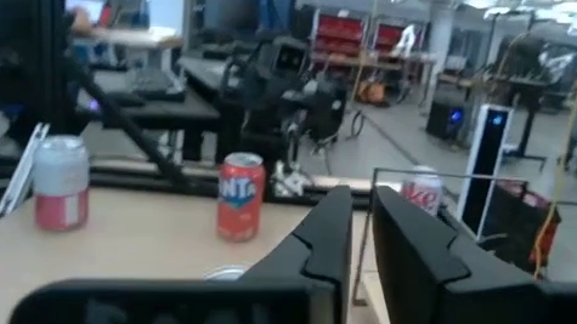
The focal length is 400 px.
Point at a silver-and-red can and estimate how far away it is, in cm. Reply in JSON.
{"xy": [60, 168], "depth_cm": 52.0}
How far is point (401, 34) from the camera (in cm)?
471.4
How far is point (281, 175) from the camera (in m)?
0.732
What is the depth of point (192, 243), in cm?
57.6
